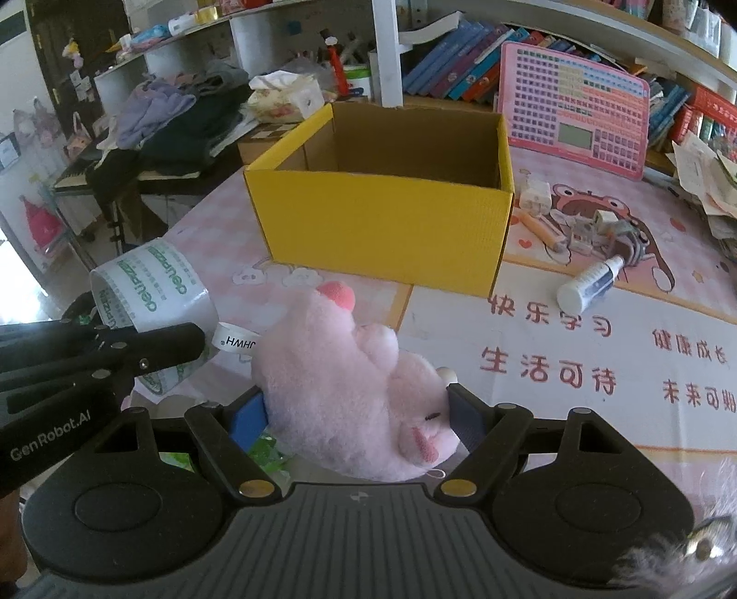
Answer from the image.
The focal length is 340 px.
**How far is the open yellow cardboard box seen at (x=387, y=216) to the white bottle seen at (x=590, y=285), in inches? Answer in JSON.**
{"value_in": 8.1}

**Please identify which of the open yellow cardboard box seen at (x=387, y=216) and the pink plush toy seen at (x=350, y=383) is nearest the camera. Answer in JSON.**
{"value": "pink plush toy"}

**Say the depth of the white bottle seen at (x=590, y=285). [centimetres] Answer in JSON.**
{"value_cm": 27.4}

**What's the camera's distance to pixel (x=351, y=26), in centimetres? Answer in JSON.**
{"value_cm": 71.7}

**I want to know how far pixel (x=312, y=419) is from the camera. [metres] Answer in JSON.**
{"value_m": 0.116}

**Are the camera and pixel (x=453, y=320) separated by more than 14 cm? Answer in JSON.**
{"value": true}

